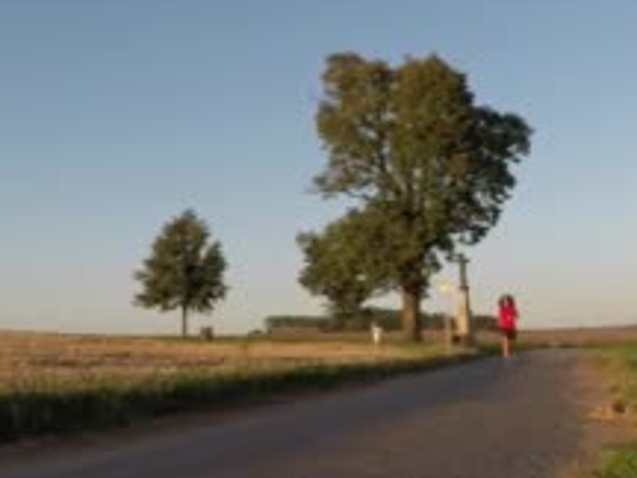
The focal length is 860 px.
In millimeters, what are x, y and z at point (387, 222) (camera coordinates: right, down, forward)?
(2979, -680, 35412)

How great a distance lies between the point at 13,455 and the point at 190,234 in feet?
189

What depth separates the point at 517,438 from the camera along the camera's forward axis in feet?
27.3

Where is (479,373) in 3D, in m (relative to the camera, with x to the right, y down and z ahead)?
(3.79, 3.11, 19.78)

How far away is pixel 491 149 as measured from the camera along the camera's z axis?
1483 inches

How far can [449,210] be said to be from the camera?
35.6 m

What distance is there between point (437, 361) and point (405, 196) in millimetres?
11018

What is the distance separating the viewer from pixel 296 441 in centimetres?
884

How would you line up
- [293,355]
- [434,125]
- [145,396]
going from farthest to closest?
[434,125] > [293,355] > [145,396]

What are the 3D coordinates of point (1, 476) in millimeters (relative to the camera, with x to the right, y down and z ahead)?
(-2717, 2053, 7803)

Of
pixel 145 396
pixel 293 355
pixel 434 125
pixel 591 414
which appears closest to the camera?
pixel 591 414

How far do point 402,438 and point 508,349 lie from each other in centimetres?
2279

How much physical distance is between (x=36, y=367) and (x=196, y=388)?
20.1ft

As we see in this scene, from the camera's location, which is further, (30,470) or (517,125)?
(517,125)

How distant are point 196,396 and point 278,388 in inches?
131

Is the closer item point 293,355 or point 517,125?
point 293,355

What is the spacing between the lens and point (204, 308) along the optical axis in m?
66.6

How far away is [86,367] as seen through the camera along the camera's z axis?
20.0m

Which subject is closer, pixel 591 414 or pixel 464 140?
pixel 591 414

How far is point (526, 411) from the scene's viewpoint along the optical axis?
34.7ft

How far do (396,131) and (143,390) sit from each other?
25.6m

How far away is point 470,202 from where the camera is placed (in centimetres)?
3597

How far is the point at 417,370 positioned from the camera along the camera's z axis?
23956mm
